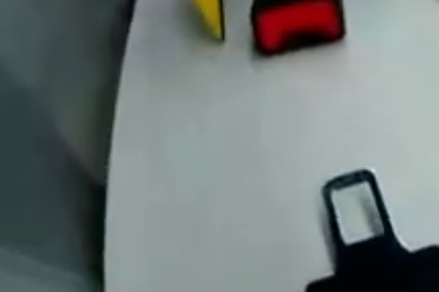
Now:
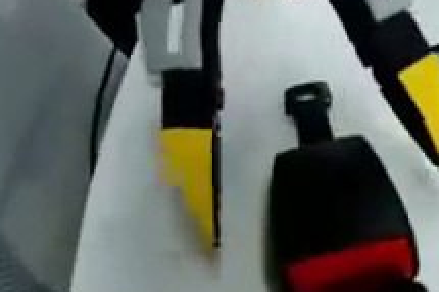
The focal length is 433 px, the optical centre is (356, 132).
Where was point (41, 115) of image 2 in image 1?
out of view
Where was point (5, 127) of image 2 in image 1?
out of view
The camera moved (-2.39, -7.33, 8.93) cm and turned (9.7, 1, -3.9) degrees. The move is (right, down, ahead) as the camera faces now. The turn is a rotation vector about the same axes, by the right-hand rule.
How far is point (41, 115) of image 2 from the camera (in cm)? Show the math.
Same point in image 1: out of view, so can't triangulate
Depth ≈ 24.1 cm
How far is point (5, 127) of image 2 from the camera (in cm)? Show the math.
Same point in image 1: out of view, so can't triangulate
Depth ≈ 20.1 cm
